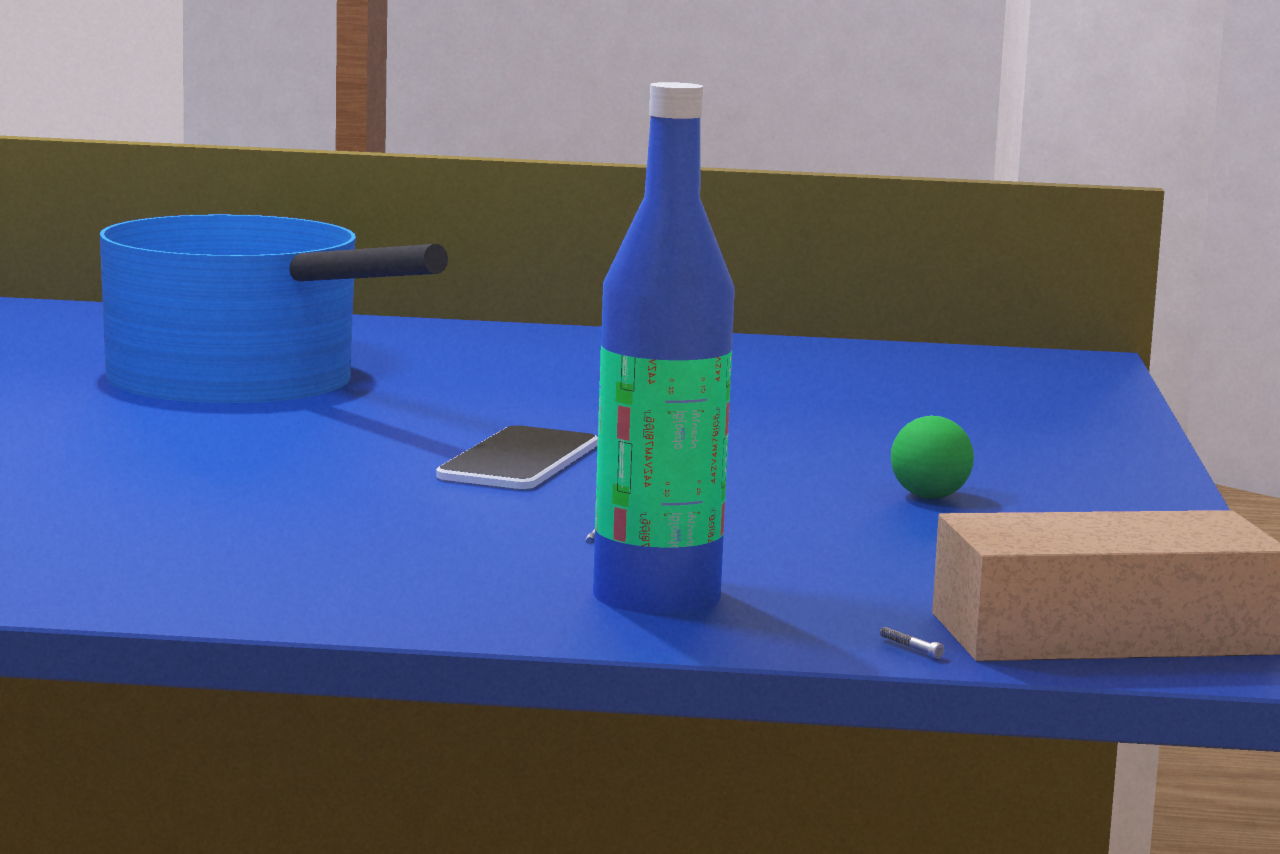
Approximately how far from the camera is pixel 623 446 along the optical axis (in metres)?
1.453

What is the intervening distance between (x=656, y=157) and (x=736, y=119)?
14.104ft

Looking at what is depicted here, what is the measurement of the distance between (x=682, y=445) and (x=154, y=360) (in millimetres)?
641

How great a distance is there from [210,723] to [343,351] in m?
0.551

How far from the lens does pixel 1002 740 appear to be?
2.353 metres

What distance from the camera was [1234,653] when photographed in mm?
1429

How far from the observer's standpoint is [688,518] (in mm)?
1458

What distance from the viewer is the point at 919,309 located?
2266 millimetres

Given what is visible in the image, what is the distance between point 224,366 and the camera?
1937mm

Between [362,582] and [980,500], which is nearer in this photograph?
[362,582]

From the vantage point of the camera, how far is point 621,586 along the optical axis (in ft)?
4.827

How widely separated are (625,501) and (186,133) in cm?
576.1

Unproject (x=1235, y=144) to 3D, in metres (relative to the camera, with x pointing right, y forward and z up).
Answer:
(1.144, 4.873, 0.543)

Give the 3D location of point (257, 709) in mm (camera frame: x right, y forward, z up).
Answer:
(-362, 2399, -267)

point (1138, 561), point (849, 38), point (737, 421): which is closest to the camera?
point (1138, 561)

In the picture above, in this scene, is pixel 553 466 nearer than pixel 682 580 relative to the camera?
No

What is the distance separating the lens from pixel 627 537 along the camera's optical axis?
57.59 inches
